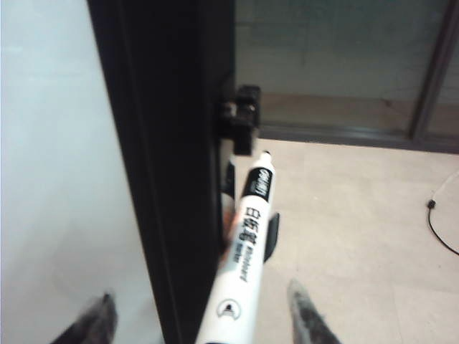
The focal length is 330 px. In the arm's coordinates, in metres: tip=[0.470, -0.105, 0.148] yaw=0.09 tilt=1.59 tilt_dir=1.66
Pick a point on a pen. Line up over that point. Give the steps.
Pen: at (244, 258)
Where the gripper would land: (203, 298)
Gap right in the image ~ 0.012 m
Gap up in the image ~ 0.016 m
Image right, in the arm's axes = (cos(yaw), sin(yaw)) = (cos(0.09), sin(0.09)) = (0.996, 0.090)
Image up, in the arm's axes = (-sin(yaw), cos(yaw)) = (-0.090, 0.996)
Move = gap right * image right + gap up * image up = 0.012 * (0.996, 0.090) + 0.016 * (-0.090, 0.996) = (0.011, 0.017) m
Goal = tip + move = (0.470, -0.105) + (0.011, 0.017) = (0.481, -0.088) m
Length of the move = sqrt(0.011**2 + 0.017**2) = 0.02025 m
Lined up to begin with (within 0.02 m)? 0.02025 >= 0.02, so no
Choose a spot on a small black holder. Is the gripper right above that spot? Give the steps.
Small black holder: at (272, 236)
Where the gripper would land: (203, 298)
Gap right in the image ~ 0.025 m
Gap up in the image ~ 0.039 m
Image right, in the arm's axes = (cos(yaw), sin(yaw)) = (cos(0.09), sin(0.09)) = (0.996, 0.090)
Image up, in the arm's axes = (-sin(yaw), cos(yaw)) = (-0.090, 0.996)
Move = gap right * image right + gap up * image up = 0.025 * (0.996, 0.090) + 0.039 * (-0.090, 0.996) = (0.021, 0.041) m
Goal = tip + move = (0.470, -0.105) + (0.021, 0.041) = (0.491, -0.064) m
Length of the move = sqrt(0.021**2 + 0.041**2) = 0.046 m
Lined up (within 0.02 m)? 0.046 >= 0.02, so no
